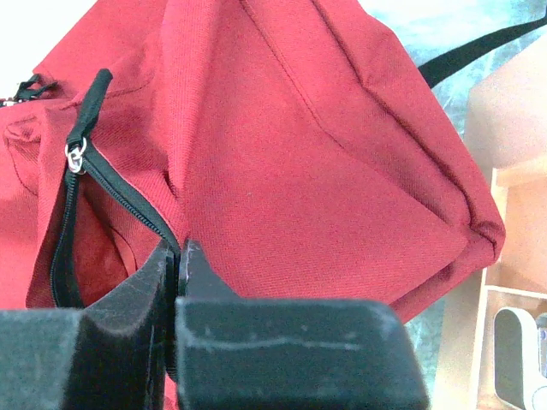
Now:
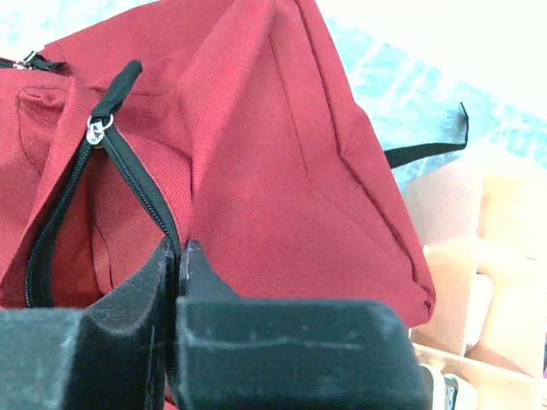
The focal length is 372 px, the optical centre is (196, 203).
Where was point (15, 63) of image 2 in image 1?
[5, 101]
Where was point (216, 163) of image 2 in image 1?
[203, 149]
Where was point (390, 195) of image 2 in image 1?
[431, 119]
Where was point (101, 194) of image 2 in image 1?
[108, 205]
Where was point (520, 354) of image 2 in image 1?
out of view
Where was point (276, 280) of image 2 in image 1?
[295, 256]
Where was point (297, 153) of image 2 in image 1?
[302, 106]
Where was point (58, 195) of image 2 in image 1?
[60, 222]
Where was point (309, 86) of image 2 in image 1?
[302, 23]
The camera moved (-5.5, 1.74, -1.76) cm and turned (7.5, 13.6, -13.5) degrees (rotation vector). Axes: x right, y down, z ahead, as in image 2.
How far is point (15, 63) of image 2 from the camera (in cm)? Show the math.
Match in image 1: (5, 101)
Lens distortion: small
Corrected for the turn = (5, 101) rotated by (-7.5, -13.6, 13.5) degrees = (-84, 82)
Shift in x = -84 - 15 = -99 px
Pixels from centre = -84 - 196 = -280 px
Depth = (focal length * move right - pixels from centre * move ahead) / shift = (372 * (-5.5) - (-280) * (-1.76)) / (-99) = (-2046 - 492.8) / (-99) = -2538.8 / (-99) = 25.6 cm
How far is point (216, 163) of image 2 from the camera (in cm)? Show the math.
Match in image 1: (203, 149)
Lens distortion: small
Corrected for the turn = (203, 149) rotated by (-7.5, -13.6, 13.5) degrees = (121, 190)
Shift in x = 121 - 216 = -95 px
Pixels from centre = 121 - 196 = -75 px
Depth = (focal length * move right - pixels from centre * move ahead) / shift = (372 * (-5.5) - (-75) * (-1.76)) / (-95) = (-2046 - 132) / (-95) = -2178 / (-95) = 22.9 cm
